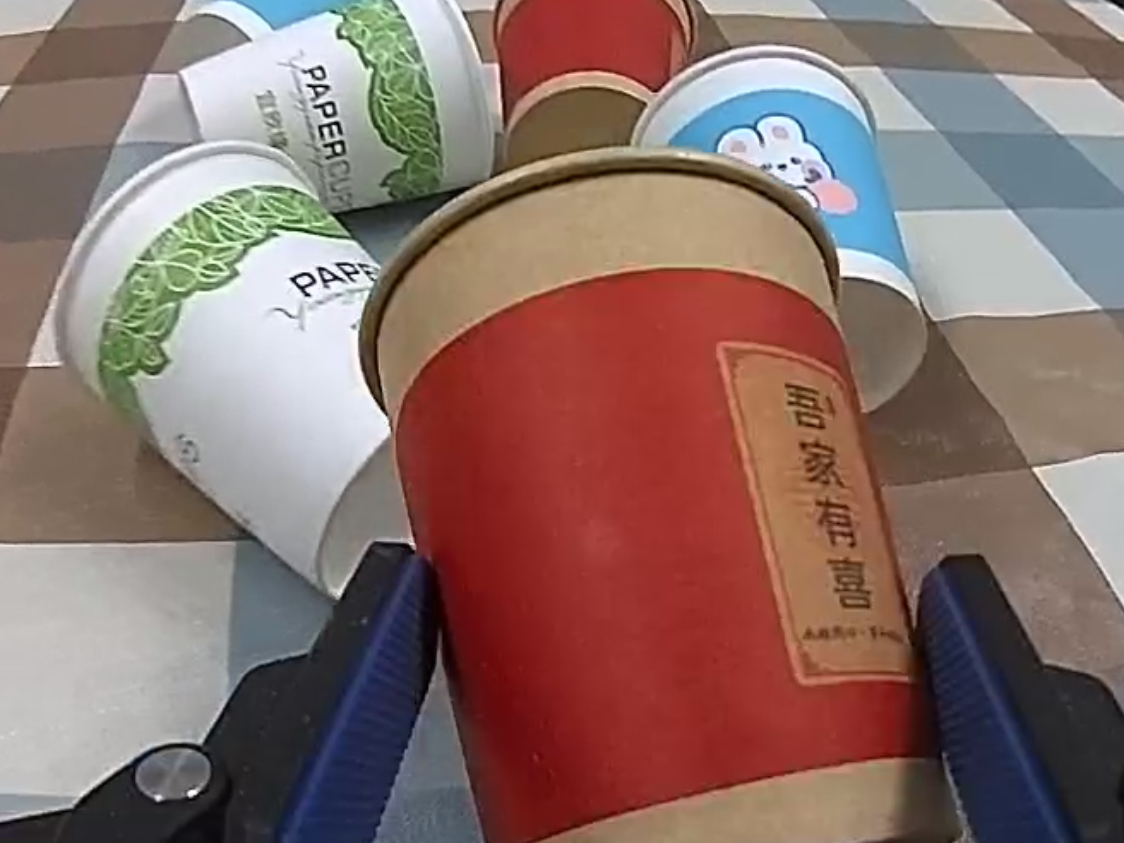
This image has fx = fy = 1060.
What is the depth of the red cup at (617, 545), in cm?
11.9
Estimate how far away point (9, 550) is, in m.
0.20
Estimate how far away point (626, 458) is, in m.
0.11
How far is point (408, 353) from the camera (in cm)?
13.0
